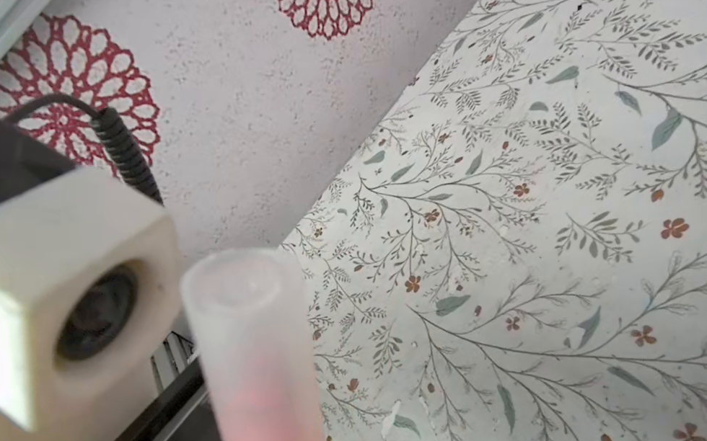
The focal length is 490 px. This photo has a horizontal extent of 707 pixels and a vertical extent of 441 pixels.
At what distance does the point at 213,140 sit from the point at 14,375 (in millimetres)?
598

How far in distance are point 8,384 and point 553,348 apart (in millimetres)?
343

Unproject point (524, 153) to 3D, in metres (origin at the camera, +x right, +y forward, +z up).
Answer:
(0.161, 0.475, 0.059)

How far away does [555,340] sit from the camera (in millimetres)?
349

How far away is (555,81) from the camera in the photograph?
509mm

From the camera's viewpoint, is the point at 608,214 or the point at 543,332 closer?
the point at 543,332

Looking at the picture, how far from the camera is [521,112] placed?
511 mm

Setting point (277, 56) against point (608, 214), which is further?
point (277, 56)

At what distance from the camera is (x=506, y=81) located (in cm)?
55.5

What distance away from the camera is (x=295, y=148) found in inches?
27.70

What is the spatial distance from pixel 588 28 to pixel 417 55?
28.8 cm

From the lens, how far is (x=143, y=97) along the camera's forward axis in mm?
581

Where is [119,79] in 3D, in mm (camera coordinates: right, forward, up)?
(-275, 564, 153)

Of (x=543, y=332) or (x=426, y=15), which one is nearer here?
(x=543, y=332)

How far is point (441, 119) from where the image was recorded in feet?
1.92

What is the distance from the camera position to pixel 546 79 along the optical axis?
51.6 cm

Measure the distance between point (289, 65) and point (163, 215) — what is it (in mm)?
617

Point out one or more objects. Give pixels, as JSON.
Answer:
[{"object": "clear cap", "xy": [250, 376]}]
